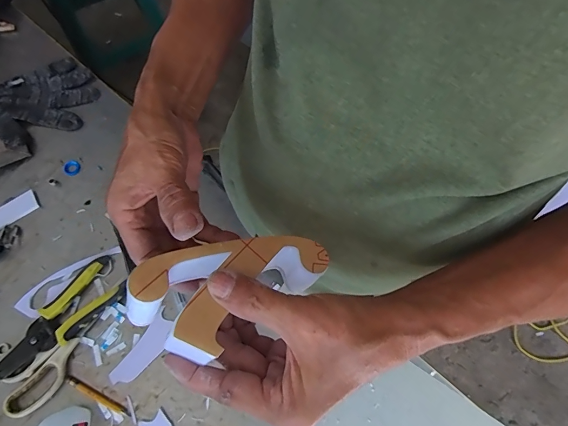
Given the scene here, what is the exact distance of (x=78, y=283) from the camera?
0.463 metres

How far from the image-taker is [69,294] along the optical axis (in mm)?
459

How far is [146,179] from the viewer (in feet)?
0.864

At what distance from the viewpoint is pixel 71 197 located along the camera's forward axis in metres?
0.524

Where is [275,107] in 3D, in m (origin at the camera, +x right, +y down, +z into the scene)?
(-0.007, -0.082, 0.289)

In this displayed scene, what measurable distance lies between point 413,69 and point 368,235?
0.390 feet

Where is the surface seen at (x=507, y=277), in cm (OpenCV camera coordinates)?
(14.8, 4.3, 25.3)

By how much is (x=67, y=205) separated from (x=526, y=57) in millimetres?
546

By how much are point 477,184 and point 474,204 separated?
23 mm

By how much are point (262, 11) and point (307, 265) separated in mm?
197

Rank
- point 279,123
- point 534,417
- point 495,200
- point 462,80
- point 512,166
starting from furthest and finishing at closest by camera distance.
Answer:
point 534,417, point 279,123, point 495,200, point 512,166, point 462,80

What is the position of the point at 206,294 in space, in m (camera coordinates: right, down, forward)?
(-0.048, 0.051, 0.230)

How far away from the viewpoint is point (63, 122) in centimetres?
56.6

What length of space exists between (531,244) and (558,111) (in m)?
0.120

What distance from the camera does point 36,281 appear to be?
478 mm

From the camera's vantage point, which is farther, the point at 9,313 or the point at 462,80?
the point at 9,313

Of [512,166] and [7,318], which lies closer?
[512,166]

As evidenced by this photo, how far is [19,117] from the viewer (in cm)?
55.7

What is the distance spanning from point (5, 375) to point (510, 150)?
543 mm

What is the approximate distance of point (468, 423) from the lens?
420mm

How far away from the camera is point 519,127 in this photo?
20.2 cm

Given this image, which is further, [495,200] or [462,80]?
[495,200]

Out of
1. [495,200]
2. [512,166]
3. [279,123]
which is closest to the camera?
[512,166]
